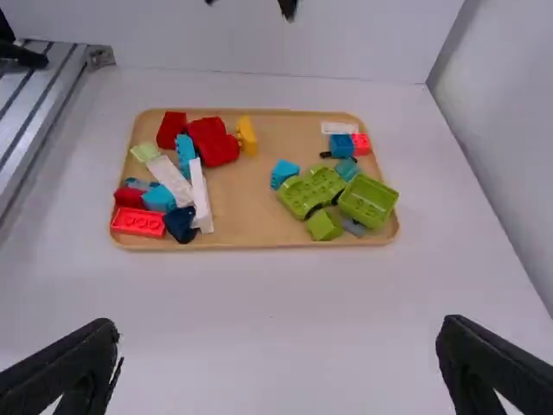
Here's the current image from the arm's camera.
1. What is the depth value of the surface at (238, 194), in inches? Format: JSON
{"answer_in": 18.8}
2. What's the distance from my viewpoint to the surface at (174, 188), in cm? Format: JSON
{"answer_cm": 45.1}
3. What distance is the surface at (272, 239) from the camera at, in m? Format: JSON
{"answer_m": 0.439}
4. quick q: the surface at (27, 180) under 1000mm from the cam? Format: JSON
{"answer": true}
